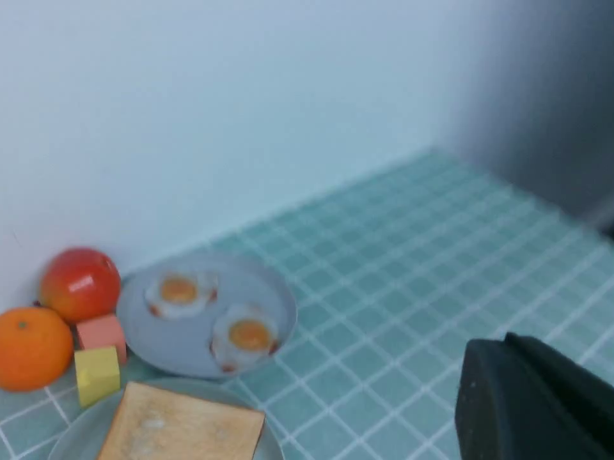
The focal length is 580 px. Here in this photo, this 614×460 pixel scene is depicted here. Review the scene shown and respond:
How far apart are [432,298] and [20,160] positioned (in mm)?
470

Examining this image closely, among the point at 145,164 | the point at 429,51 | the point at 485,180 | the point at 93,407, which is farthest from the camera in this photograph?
the point at 485,180

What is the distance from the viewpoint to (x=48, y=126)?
509 millimetres

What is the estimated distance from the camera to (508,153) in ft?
4.043

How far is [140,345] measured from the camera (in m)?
0.562

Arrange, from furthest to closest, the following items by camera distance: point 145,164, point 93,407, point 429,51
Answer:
1. point 429,51
2. point 145,164
3. point 93,407

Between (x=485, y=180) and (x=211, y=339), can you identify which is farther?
(x=485, y=180)

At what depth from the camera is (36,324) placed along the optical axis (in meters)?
0.500

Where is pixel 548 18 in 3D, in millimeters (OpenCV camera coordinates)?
(430, -378, 1065)

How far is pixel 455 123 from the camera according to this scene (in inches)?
40.23

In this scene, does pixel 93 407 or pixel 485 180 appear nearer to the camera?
pixel 93 407

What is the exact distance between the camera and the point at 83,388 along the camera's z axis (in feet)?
1.614

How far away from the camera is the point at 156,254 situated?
0.675m

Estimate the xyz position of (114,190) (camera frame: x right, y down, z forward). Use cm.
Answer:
(-20.0, -4.1, 59.1)

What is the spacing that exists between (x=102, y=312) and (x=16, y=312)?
0.079 metres

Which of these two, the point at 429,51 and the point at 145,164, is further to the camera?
the point at 429,51

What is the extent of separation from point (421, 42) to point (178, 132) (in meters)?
0.409

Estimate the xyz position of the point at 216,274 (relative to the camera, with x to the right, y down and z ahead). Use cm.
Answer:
(-10.6, 5.2, 67.1)

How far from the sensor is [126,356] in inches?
21.20

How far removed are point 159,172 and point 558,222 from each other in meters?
0.596

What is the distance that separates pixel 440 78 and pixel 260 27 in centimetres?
39.6

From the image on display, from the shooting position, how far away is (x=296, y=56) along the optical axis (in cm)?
68.0

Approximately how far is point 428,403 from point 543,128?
36.30 inches
